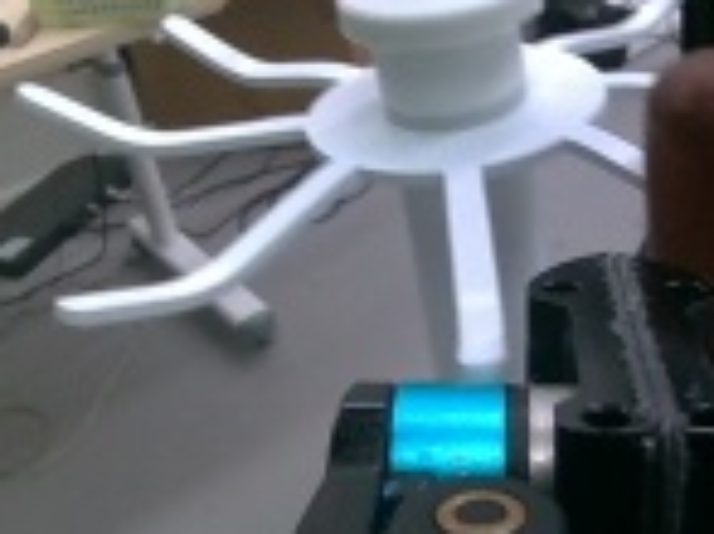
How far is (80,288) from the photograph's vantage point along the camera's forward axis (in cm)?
216.6

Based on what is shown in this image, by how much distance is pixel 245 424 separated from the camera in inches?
68.29

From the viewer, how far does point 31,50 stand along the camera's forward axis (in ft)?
4.769

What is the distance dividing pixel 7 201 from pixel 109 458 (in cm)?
96.9

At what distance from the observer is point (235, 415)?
1762 millimetres

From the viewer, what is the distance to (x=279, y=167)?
2459 millimetres

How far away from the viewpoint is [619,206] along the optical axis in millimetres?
2052

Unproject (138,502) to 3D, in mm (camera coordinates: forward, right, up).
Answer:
(1635, -320, -354)

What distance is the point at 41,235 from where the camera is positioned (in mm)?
2292

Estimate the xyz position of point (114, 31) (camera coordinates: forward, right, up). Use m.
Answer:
(1.479, -0.317, 0.314)

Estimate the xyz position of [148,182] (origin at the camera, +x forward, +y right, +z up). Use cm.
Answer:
(202.2, -37.4, 15.5)

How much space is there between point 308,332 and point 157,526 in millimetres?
465

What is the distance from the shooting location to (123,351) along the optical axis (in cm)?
196.5

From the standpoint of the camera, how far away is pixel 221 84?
248.6 centimetres
